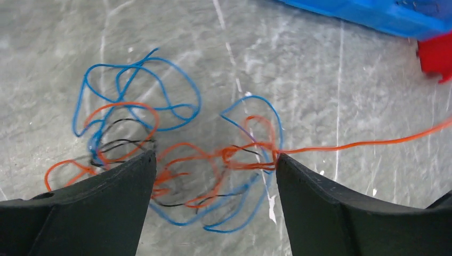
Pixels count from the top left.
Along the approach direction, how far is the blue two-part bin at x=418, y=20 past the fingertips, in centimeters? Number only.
22.3
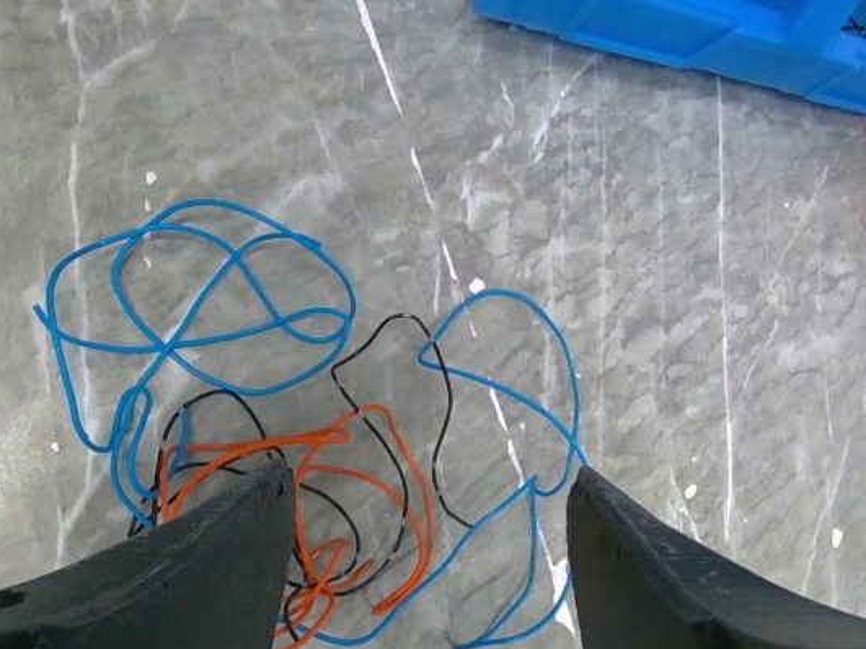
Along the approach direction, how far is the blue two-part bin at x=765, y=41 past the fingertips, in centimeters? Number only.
23.8
